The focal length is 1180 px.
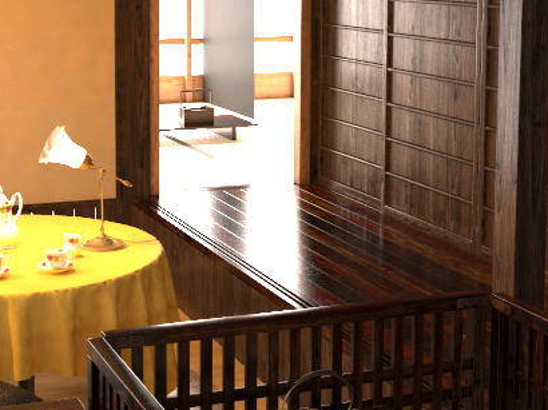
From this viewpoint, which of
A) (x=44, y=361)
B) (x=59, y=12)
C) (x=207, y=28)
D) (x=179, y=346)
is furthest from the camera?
(x=207, y=28)

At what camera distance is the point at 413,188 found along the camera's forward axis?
637 cm

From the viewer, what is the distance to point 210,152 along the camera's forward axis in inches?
341

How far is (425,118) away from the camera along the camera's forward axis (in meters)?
6.18

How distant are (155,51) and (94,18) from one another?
43 centimetres

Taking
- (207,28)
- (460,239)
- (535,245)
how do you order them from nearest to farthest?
(535,245)
(460,239)
(207,28)

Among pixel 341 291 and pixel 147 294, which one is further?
pixel 341 291

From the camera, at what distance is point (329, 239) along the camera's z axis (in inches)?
240

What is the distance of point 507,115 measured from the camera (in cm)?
343

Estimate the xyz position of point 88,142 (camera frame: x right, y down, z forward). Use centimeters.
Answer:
(-109, -37, 691)

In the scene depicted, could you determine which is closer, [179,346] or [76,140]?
[179,346]

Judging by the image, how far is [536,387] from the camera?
325cm

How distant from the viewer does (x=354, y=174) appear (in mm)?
7086

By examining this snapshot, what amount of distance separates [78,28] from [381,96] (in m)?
1.78

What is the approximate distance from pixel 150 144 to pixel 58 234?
2.09 meters

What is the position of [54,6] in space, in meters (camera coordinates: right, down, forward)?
(-1.26, -1.14, 6.67)

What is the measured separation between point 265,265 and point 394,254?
2.19 ft

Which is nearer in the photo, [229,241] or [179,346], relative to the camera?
[179,346]

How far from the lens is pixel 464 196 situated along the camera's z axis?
5.91m

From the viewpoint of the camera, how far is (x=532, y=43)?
132 inches

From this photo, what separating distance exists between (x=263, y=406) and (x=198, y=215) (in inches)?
69.1

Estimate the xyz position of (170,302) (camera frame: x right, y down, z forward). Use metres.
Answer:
(-0.42, 0.40, 4.88)

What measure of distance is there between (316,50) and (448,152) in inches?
64.4
